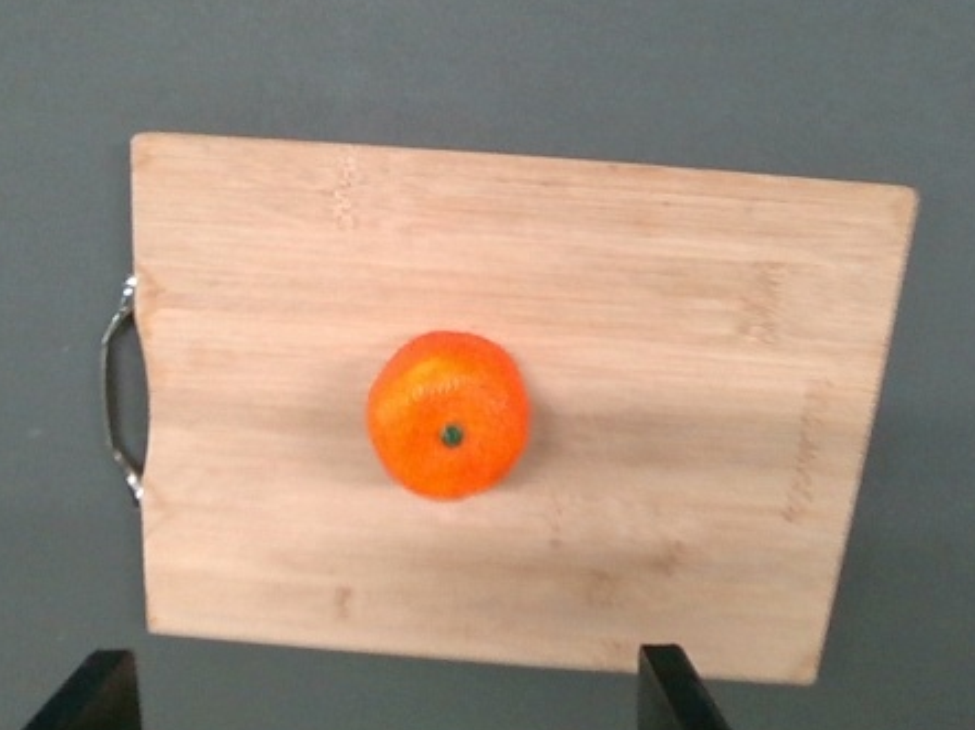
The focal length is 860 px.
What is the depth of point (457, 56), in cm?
35.9
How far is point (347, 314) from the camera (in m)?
0.378
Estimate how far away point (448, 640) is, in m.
0.420
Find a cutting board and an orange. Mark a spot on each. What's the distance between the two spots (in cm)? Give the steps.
Cutting board: pixel (691, 316), depth ≈ 37.3 cm
Orange: pixel (446, 409), depth ≈ 33.1 cm
Difference in the image plane ≈ 11.4 cm
Depth difference = 37.3 − 33.1 = 4.2 cm
Distance = √(difference in the image plane² + depth difference²) = √(11.4² + 4.2²) = 12.1 cm
